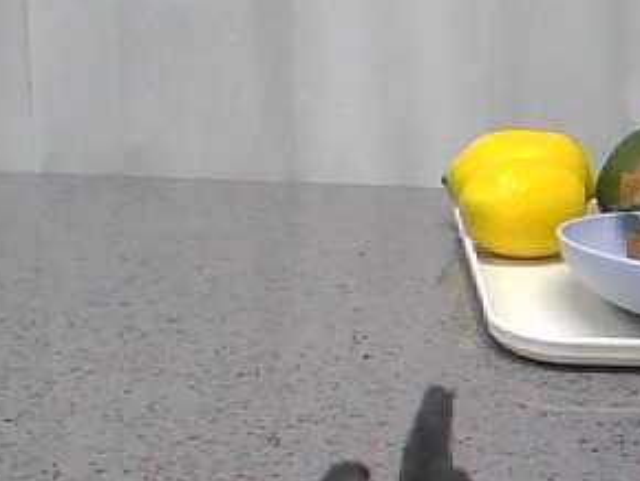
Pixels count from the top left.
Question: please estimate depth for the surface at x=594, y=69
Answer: About 0.767 meters.

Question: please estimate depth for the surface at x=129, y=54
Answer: About 0.770 meters.

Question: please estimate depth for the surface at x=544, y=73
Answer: About 0.768 meters.

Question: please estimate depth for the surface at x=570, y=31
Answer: About 0.759 meters.

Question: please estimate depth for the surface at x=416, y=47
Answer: About 0.766 meters.

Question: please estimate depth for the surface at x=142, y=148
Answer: About 0.790 meters.

